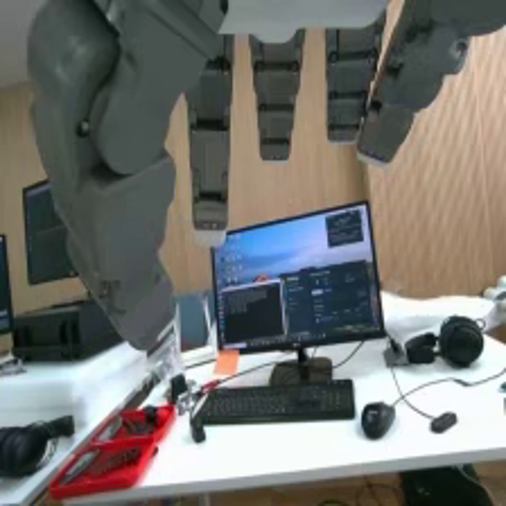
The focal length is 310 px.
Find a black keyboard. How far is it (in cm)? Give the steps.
Position in the image: (333, 398)
Edges: (201, 407), (352, 399)
Span in pixels = √((352 − 201)² + (407 − 399)²) = 151 px
Real span ≈ 43.7 cm
Depth = focal length × real span ÷ span in pixels = 310 × 43.7 ÷ 151 = 89.7 cm
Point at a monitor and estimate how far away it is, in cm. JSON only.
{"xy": [48, 260], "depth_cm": 128.9}
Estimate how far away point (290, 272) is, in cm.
103.7
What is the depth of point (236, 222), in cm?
279.3
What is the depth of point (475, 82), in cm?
234.8
